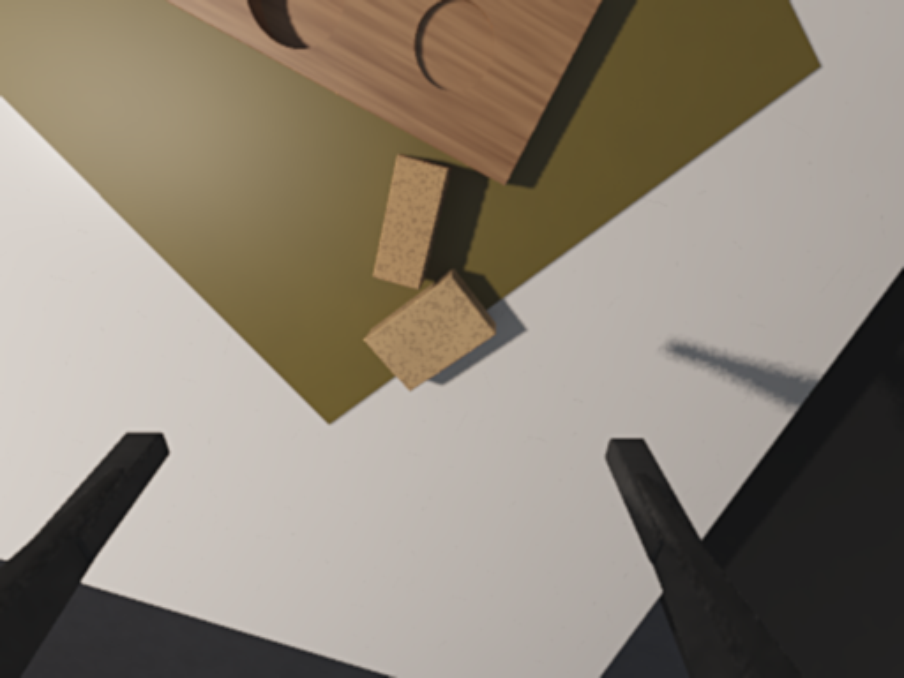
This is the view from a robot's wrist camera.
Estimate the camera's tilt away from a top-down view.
22 deg
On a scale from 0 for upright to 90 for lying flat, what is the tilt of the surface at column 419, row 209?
90 deg
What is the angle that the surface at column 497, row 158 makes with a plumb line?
90 deg
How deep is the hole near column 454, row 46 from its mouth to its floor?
0.4 centimetres
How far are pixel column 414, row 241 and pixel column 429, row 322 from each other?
5.0 centimetres
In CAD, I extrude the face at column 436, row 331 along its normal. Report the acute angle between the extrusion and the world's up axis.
0 deg
